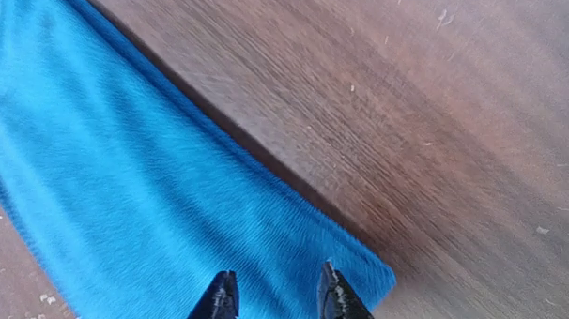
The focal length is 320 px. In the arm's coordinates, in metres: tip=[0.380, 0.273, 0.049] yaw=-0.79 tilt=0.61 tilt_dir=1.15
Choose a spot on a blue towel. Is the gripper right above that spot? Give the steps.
Blue towel: pixel (131, 197)
Where the gripper would land: (295, 261)
Error right in the picture ≈ -0.079 m
Error up in the picture ≈ 0.023 m
Picture right, in the arm's axes = (cos(yaw), sin(yaw)) = (cos(-0.79), sin(-0.79)) = (0.704, -0.710)
Picture up, in the arm's axes = (-sin(yaw), cos(yaw)) = (0.710, 0.704)
Move = error right × picture right + error up × picture up = -0.079 × (0.704, -0.710) + 0.023 × (0.710, 0.704) = (-0.039, 0.072) m
Goal = tip + move = (0.380, 0.273) + (-0.039, 0.072) = (0.341, 0.345) m
Distance to move = √((-0.039)² + 0.072²) = 0.082 m
Lined up (within 0.02 m)? 0.082 ≥ 0.02, so no
